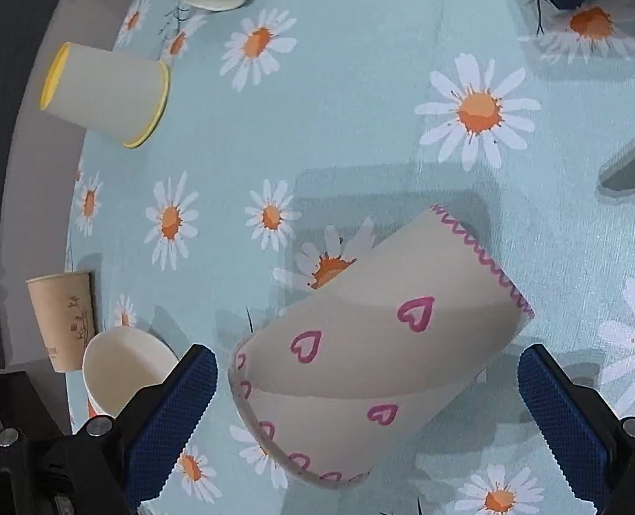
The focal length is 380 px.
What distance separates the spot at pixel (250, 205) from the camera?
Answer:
0.208 meters
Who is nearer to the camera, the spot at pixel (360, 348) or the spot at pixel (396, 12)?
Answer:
The spot at pixel (360, 348)
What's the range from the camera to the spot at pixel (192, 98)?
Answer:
0.242 meters
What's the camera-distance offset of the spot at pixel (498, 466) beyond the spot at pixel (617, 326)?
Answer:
0.024 meters
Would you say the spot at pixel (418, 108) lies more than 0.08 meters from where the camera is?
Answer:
Yes
